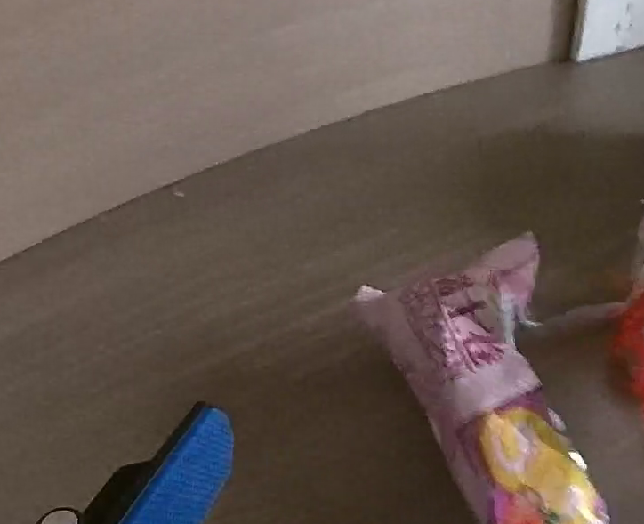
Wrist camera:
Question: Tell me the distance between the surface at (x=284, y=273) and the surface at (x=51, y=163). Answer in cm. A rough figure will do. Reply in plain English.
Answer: Straight-line distance, the surface at (x=284, y=273) to the surface at (x=51, y=163): 14 centimetres.

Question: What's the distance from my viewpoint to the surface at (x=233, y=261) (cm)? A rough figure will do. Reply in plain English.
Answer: The surface at (x=233, y=261) has a depth from the camera of 24 centimetres.

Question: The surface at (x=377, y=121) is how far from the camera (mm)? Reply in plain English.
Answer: The surface at (x=377, y=121) appears at a camera distance of 302 millimetres.

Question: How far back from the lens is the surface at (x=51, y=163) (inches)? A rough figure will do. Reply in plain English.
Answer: From where the picture was taken, the surface at (x=51, y=163) is about 10 inches away.

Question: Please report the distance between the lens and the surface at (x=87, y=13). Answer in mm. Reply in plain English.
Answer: The surface at (x=87, y=13) has a depth from the camera of 215 millimetres.

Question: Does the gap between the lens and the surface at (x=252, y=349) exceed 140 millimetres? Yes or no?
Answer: Yes

